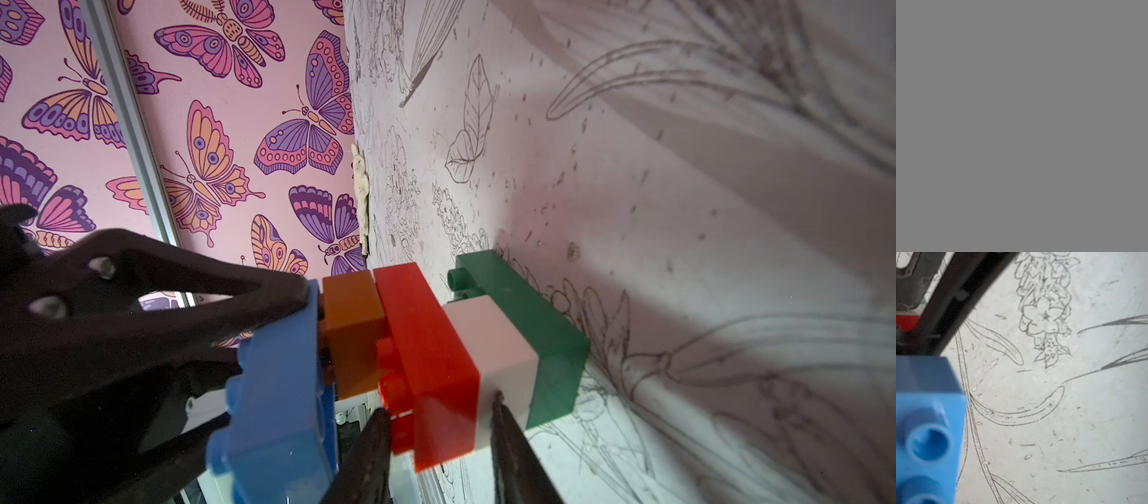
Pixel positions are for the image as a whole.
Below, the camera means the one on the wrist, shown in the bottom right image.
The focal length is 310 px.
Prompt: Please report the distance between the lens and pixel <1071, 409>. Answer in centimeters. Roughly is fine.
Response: approximately 20 centimeters

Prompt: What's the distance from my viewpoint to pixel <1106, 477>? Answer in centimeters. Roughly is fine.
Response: approximately 22 centimeters

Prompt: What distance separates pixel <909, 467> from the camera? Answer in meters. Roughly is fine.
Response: approximately 0.06 meters

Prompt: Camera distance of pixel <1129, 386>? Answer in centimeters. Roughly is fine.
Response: approximately 20 centimeters

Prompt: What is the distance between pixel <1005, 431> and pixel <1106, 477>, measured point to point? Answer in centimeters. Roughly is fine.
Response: approximately 7 centimeters

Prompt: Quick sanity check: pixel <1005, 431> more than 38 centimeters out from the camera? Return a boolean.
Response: false

